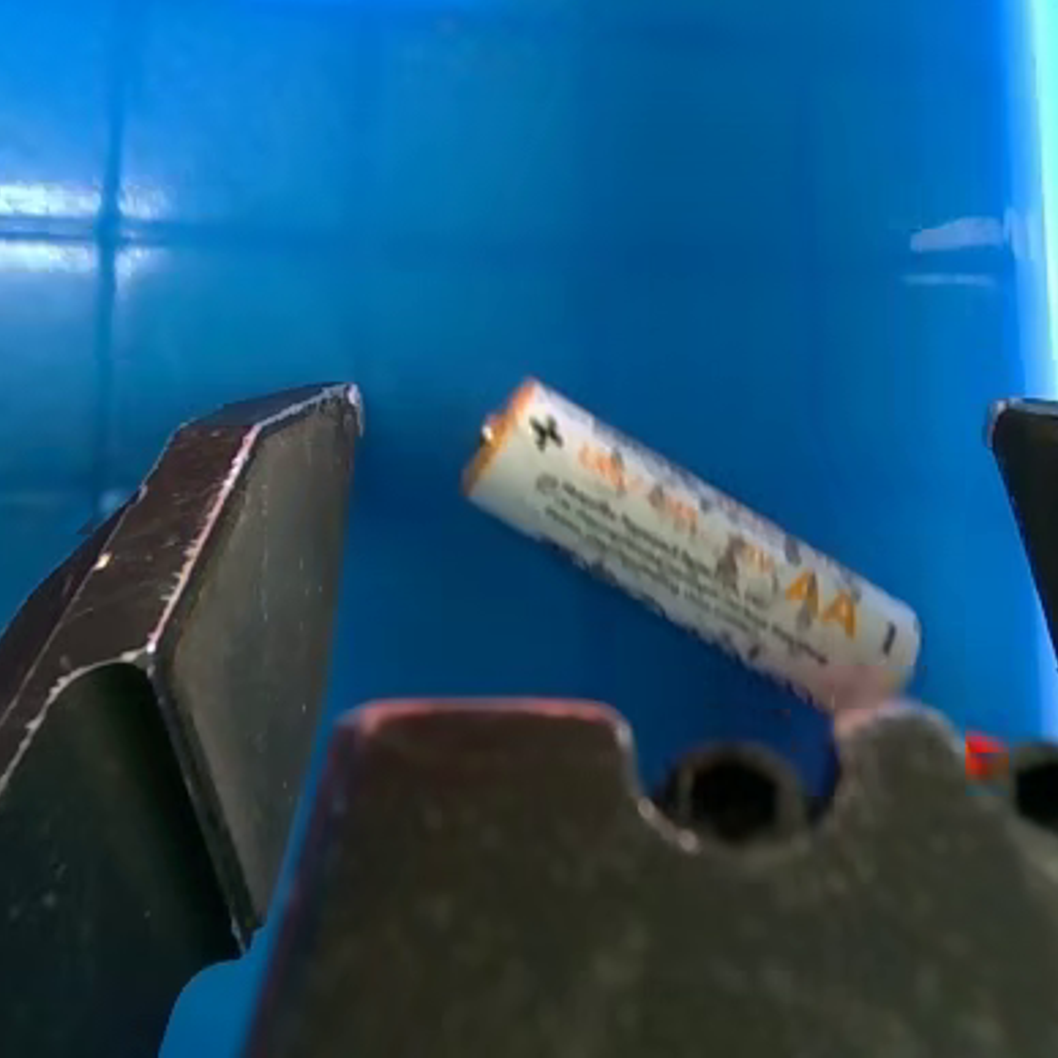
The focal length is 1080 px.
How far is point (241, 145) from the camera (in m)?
0.115
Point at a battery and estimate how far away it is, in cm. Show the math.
Position in the image: (691, 571)
Edges: (481, 428), (907, 683)
Span in the image = sqrt((907 - 481)^2 + (683 - 428)^2) = 496 px
Physical span: about 5.1 cm
Distance = focal length * physical span / span in the image = 1080 * 5.1 / 496 = 11.1 cm
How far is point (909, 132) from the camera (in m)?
0.129
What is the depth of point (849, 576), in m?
0.110
